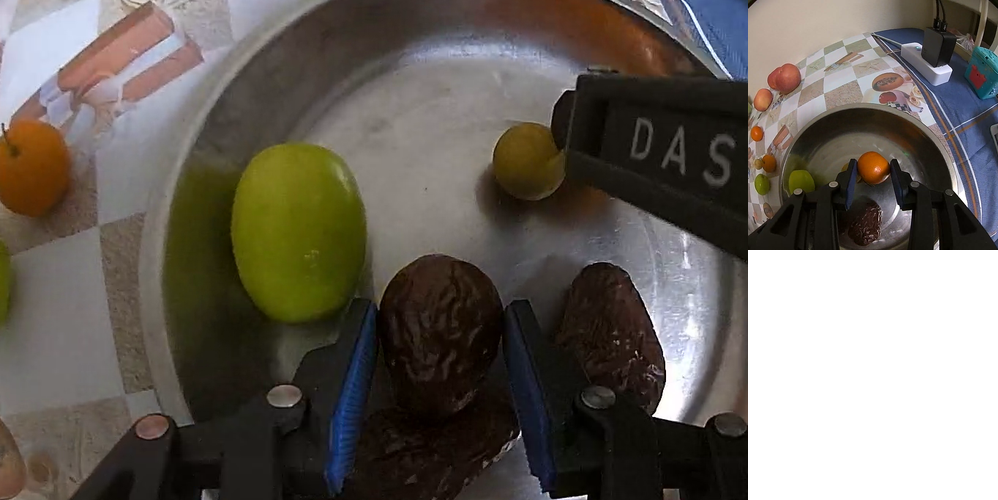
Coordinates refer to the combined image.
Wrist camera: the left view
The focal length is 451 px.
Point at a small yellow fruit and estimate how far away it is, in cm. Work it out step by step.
Location: (527, 162)
Edge pixels: (528, 122), (528, 201)
Span in the image = 201 - 122 = 79 px
Physical span: about 2.6 cm
Distance = focal length * physical span / span in the image = 451 * 2.6 / 79 = 14.8 cm
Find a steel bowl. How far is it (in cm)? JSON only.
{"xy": [414, 21], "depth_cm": 16.7}
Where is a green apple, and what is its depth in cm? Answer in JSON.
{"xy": [300, 231], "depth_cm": 11.1}
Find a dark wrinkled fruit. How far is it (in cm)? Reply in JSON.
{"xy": [439, 344], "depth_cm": 10.6}
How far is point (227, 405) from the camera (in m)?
0.102
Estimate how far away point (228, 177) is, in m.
0.129
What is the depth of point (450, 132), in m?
0.168
